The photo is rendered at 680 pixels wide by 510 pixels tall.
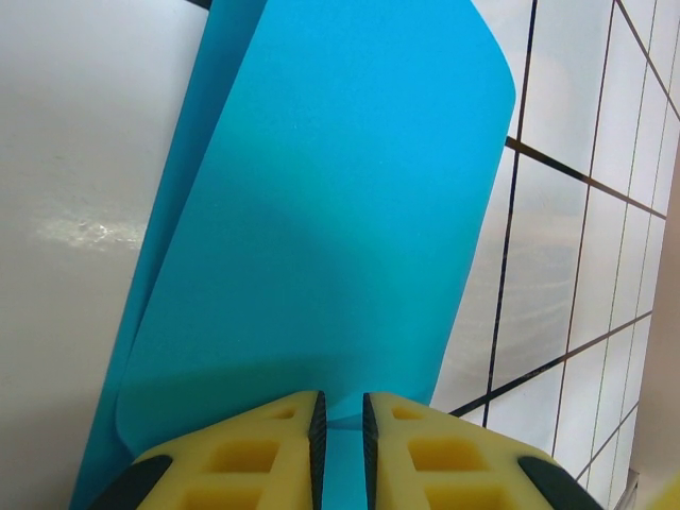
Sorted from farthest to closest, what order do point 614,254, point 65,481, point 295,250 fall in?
point 614,254
point 295,250
point 65,481

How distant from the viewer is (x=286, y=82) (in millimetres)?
79

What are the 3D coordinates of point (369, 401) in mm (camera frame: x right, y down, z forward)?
(6, 29, 85)

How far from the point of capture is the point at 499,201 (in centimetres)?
15.5

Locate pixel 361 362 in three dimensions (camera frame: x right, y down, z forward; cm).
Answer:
(0.6, 2.6, 10.6)

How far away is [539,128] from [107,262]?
171 millimetres

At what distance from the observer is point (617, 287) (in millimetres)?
314

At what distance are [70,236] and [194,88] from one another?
3.0 cm

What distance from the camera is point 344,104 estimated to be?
0.299ft

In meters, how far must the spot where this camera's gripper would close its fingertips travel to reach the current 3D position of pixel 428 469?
0.027

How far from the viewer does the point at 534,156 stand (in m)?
0.174

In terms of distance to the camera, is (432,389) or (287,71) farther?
(432,389)

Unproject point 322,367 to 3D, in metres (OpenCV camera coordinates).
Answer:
(-0.004, 0.025, 0.096)

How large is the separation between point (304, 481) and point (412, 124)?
8.5 centimetres

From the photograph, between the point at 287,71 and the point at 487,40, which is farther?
the point at 487,40

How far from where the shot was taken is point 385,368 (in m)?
0.113

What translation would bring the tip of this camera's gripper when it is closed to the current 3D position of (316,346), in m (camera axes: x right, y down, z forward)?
(-0.006, -0.014, 0.000)

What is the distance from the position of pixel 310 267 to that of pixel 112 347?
4.0 centimetres

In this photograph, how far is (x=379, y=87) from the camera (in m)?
0.098

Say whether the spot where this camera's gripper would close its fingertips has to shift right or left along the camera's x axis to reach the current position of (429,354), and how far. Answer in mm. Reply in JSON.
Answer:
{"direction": "right", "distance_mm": 26}

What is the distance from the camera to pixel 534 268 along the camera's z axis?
0.618 feet

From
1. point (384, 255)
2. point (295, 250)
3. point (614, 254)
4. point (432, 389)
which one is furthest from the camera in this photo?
point (614, 254)

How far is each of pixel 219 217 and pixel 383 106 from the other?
0.164 feet

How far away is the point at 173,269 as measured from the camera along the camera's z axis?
0.228ft

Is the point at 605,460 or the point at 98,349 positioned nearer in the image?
the point at 98,349

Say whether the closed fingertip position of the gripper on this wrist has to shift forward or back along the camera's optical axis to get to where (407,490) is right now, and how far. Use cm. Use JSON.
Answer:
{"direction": "back", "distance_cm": 3.8}

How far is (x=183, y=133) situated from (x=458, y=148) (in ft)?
0.273
